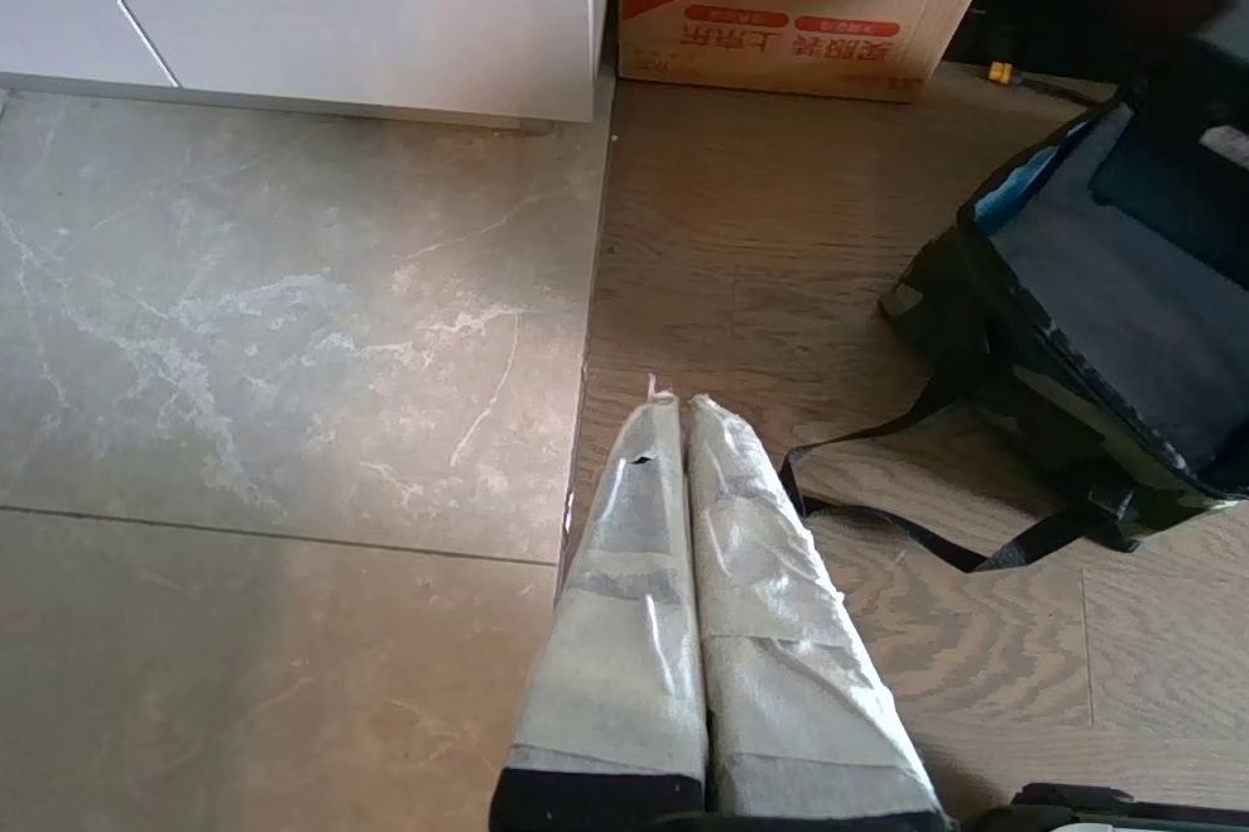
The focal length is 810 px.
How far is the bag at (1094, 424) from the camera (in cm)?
58.7
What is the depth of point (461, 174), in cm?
78.3
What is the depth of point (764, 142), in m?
0.800
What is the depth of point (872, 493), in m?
0.694
